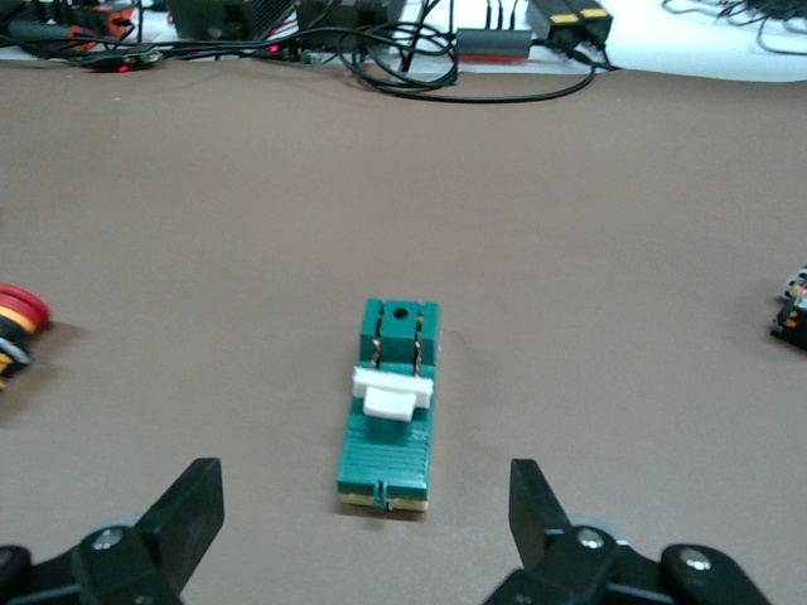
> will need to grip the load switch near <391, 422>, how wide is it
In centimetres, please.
4.3
